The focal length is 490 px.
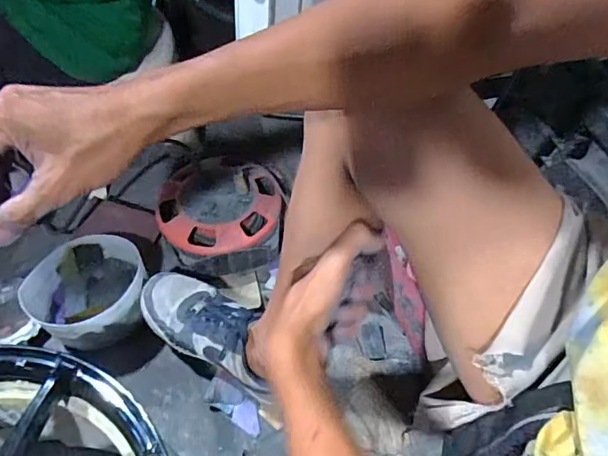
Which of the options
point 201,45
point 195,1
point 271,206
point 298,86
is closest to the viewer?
point 298,86

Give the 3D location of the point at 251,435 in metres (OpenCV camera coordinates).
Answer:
(-0.070, 0.276, 0.650)

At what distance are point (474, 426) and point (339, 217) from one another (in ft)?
0.721

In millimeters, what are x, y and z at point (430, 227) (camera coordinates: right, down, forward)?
(102, -1, 391)

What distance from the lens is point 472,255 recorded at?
1.279 ft

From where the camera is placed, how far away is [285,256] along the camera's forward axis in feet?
1.763

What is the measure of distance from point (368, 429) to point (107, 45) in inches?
24.97

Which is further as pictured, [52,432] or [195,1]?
[195,1]

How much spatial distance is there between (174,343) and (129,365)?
104mm

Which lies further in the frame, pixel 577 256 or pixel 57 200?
pixel 577 256

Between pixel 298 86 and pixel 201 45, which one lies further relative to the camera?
pixel 201 45

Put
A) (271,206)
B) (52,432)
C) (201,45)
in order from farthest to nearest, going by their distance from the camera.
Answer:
(201,45) > (271,206) > (52,432)

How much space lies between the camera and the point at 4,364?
0.519 m

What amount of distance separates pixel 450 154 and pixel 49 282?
1.949ft

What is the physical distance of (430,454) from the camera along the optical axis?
65.5 cm

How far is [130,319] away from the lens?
0.688 metres

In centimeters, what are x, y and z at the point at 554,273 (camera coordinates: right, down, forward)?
(19.3, 3.5, 37.5)

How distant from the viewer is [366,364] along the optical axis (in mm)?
727

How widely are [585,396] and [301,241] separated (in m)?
0.286

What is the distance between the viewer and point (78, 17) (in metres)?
0.621

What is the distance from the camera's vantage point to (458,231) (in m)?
0.387

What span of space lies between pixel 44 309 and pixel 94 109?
18.86 inches

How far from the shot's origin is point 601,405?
294 mm
